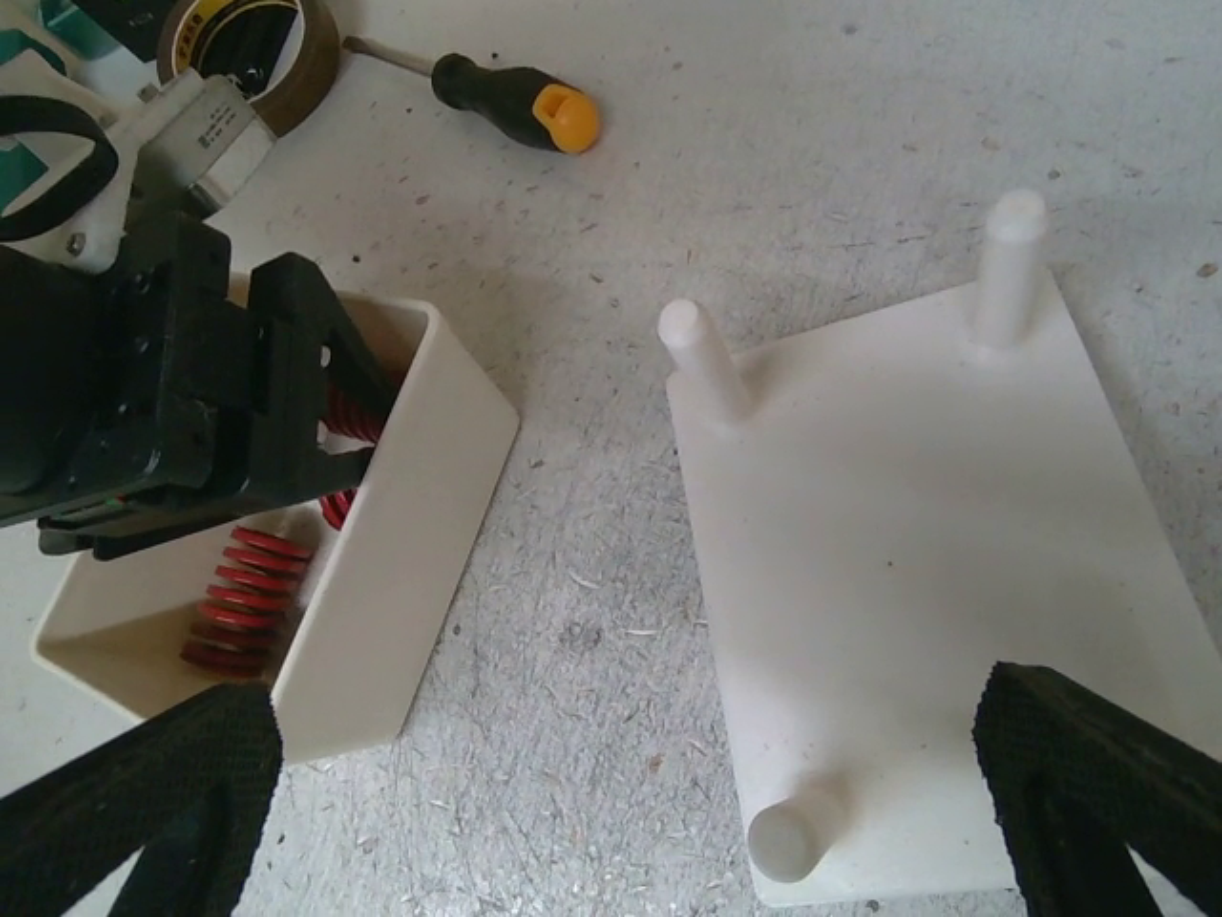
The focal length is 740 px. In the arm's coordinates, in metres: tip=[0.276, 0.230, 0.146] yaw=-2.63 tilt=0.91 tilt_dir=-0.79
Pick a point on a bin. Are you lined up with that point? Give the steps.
Bin: at (392, 554)
Where the gripper would land, going straight down: (765, 739)
Gap right in the picture ≈ -0.102 m
Gap up in the picture ≈ 0.051 m
Picture right, in the arm's axes = (cos(yaw), sin(yaw)) = (cos(-2.63), sin(-2.63)) = (-0.872, -0.490)
Picture up, in the arm's axes = (-sin(yaw), cos(yaw)) = (0.490, -0.872)
Move = gap right × picture right + gap up × picture up = -0.102 × (-0.872, -0.490) + 0.051 × (0.490, -0.872) = (0.114, 0.006) m
Target = tip + move = (0.276, 0.230) + (0.114, 0.006) = (0.390, 0.236) m
Length of the move = √(0.114² + 0.006²) = 0.114 m
Lined up (within 0.02 m)? 0.114 ≥ 0.02, so no
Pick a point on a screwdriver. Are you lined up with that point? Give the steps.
Screwdriver: at (487, 98)
Where the gripper would land, going straight down: (765, 739)
Gap right in the picture ≈ -0.098 m
Gap up in the picture ≈ 0.260 m
Picture right, in the arm's axes = (cos(yaw), sin(yaw)) = (cos(-2.63), sin(-2.63)) = (-0.872, -0.490)
Picture up, in the arm's axes = (-sin(yaw), cos(yaw)) = (0.490, -0.872)
Move = gap right × picture right + gap up × picture up = -0.098 × (-0.872, -0.490) + 0.260 × (0.490, -0.872) = (0.213, -0.179) m
Target = tip + move = (0.276, 0.230) + (0.213, -0.179) = (0.489, 0.051) m
Length of the move = √(0.213² + (-0.179)²) = 0.278 m
Lined up (within 0.02 m)? 0.278 ≥ 0.02, so no
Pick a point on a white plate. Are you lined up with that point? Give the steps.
White plate: at (917, 554)
Where the gripper would land, going straight down: (765, 739)
Gap right in the picture ≈ 0.045 m
Gap up in the picture ≈ 0.047 m
Picture right, in the arm's axes = (cos(yaw), sin(yaw)) = (cos(-2.63), sin(-2.63)) = (-0.872, -0.490)
Picture up, in the arm's axes = (-sin(yaw), cos(yaw)) = (0.490, -0.872)
Move = gap right × picture right + gap up × picture up = 0.045 × (-0.872, -0.490) + 0.047 × (0.490, -0.872) = (-0.016, -0.063) m
Target = tip + move = (0.276, 0.230) + (-0.016, -0.063) = (0.260, 0.167) m
Length of the move = √((-0.016)² + (-0.063)²) = 0.065 m
Lined up (within 0.02 m)? 0.065 ≥ 0.02, so no
